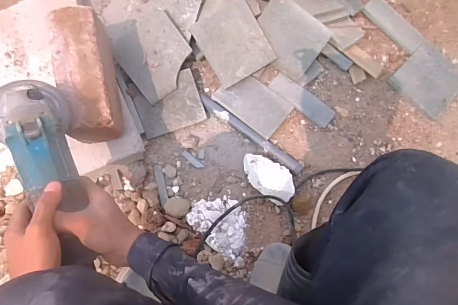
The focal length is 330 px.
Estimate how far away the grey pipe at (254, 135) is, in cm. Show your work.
Edges: (200, 97), (301, 171)
Real size ≈ 26.1 cm
Size in pixels = √((301 - 200)² + (171 - 97)²) = 125 px
Distance from the camera = focal length × real size / size in pixels = 330 × 26.1 / 125 = 68.9 cm
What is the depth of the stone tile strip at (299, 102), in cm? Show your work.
Edges: (274, 78), (330, 121)
Real size ≈ 15.6 cm
Size in pixels = √((330 - 274)² + (121 - 78)²) = 71 px
Distance from the camera = focal length × real size / size in pixels = 330 × 15.6 / 71 = 72.5 cm
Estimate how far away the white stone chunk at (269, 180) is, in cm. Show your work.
Edges: (243, 165), (295, 190)
Real size ≈ 11.5 cm
Size in pixels = √((295 - 243)² + (190 - 165)²) = 58 px
Distance from the camera = focal length × real size / size in pixels = 330 × 11.5 / 58 = 65.4 cm
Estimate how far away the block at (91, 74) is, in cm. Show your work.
Edges: (70, 6), (97, 142)
Real size ≈ 22.4 cm
Size in pixels = √((97 - 70)² + (142 - 6)²) = 139 px
Distance from the camera = focal length × real size / size in pixels = 330 × 22.4 / 139 = 53.2 cm
